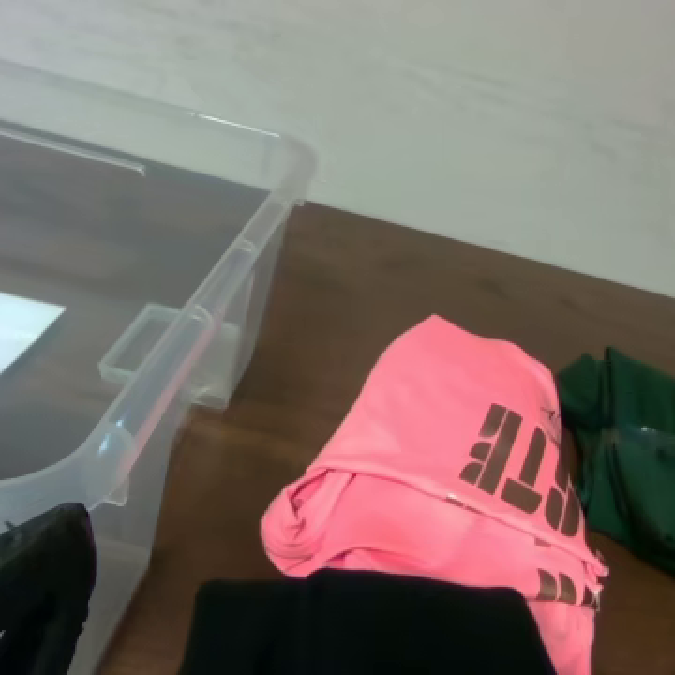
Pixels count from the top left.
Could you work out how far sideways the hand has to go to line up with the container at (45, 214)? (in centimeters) Left by 22.0 centimeters
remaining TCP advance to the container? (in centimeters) About 30.0 centimeters
